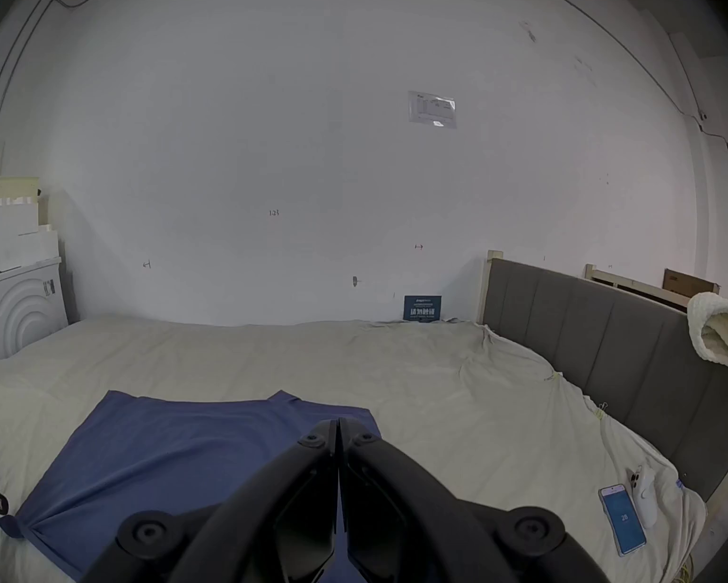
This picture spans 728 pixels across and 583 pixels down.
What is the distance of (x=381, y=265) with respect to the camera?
1134mm

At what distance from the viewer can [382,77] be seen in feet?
3.116

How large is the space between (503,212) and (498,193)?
0.096 meters

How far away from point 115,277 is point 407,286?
144.3cm

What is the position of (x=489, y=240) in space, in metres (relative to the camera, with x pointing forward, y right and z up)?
(1.174, 0.595, 0.244)

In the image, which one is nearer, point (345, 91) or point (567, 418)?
point (567, 418)

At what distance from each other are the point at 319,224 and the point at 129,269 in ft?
3.151

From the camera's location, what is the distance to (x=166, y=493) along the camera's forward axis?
25.9cm

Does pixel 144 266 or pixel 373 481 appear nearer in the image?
pixel 373 481

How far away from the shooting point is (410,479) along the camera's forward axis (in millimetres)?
61

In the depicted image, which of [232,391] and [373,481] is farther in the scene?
[232,391]

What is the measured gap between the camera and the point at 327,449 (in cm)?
7.8

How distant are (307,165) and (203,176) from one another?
1.498 ft

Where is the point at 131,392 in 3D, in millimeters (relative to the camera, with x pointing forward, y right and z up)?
(471, -582, -248)

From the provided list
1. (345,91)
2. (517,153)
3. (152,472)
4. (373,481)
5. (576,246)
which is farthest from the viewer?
(576,246)

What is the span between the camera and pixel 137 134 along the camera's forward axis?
32.52 inches

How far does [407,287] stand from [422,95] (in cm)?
88.3

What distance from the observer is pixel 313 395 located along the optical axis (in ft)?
1.937

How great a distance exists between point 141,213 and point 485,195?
1599 millimetres

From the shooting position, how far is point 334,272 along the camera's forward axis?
1111mm

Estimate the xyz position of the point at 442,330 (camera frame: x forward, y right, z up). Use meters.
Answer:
(1.023, 0.310, -0.149)

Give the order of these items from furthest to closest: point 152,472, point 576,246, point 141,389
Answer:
point 576,246 > point 141,389 > point 152,472

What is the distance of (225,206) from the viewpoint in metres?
0.986
